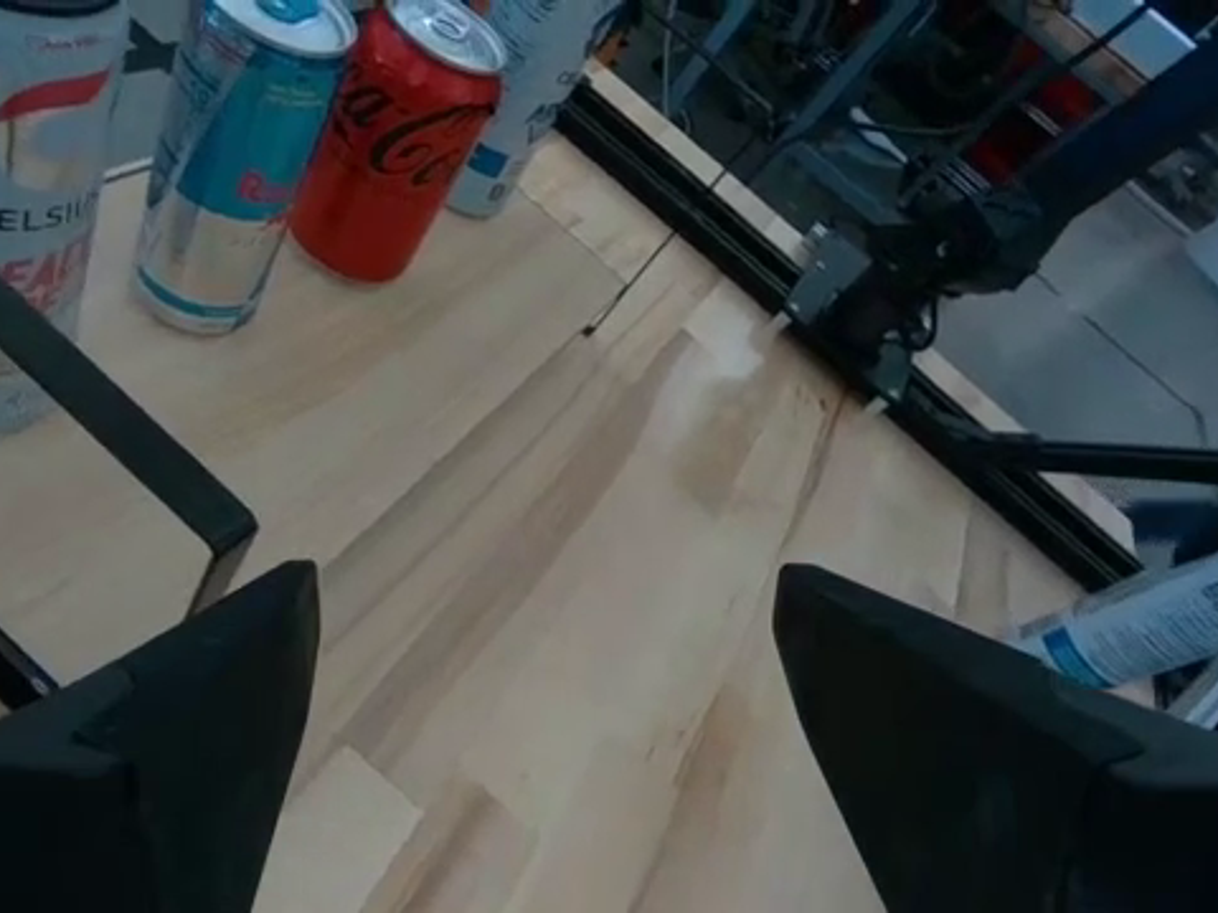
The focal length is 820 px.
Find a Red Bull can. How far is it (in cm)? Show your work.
Position in the image: (262, 46)
Endpoints: (162, 130), (301, 180)
Size in pixels = sqrt((301 - 162)^2 + (180 - 130)^2) = 148 px
Real size ≈ 4.8 cm
Distance from the camera = focal length * real size / size in pixels = 820 * 4.8 / 148 = 26.6 cm
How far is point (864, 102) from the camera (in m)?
2.973
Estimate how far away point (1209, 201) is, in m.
4.778
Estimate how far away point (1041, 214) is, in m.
0.571
